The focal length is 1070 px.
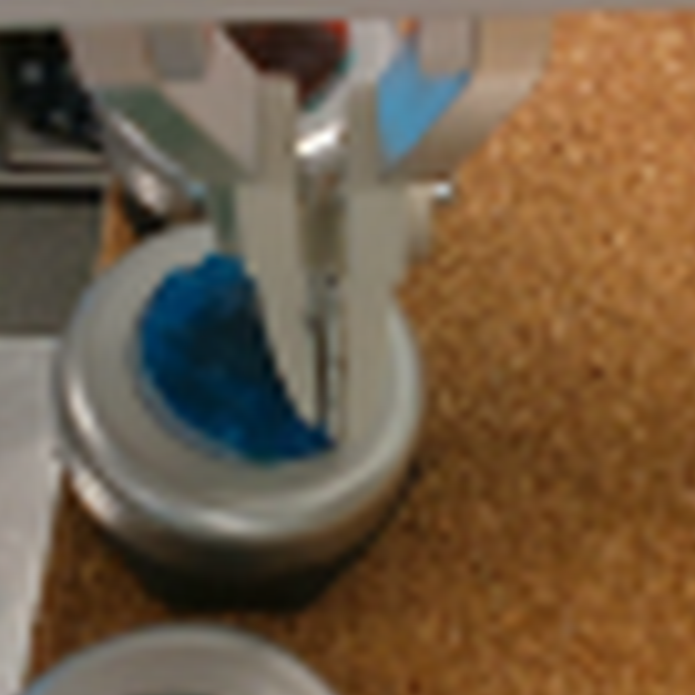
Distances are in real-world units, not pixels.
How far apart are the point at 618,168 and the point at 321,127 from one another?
8.2 cm

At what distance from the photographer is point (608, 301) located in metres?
0.244

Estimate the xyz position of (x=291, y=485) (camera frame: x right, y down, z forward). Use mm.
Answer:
(-10, 24, 183)

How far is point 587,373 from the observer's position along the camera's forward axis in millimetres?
235

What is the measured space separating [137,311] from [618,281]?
4.47 inches

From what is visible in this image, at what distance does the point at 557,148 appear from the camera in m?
0.267

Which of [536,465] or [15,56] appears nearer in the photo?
[536,465]

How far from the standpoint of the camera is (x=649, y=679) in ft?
0.661

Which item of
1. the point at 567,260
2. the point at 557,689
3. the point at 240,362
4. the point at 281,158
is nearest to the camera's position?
the point at 281,158

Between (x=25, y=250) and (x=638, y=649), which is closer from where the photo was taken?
(x=638, y=649)

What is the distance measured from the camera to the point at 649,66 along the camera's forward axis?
280mm

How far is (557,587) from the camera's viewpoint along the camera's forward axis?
8.29 inches

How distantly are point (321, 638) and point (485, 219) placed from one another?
0.107 m

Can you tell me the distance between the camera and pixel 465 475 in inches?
8.78

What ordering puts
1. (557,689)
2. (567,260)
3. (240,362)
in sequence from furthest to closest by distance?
(567,260) → (557,689) → (240,362)

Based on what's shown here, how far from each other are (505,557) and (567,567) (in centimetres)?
1.2

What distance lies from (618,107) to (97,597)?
17.3 centimetres

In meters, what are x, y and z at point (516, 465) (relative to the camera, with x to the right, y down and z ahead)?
(0.035, 0.025, 0.224)

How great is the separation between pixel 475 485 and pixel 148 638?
79 mm

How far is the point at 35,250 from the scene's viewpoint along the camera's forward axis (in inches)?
73.20

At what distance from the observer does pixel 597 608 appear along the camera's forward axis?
209 mm

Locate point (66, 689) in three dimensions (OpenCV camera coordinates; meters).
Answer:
(-0.043, 0.053, 0.167)
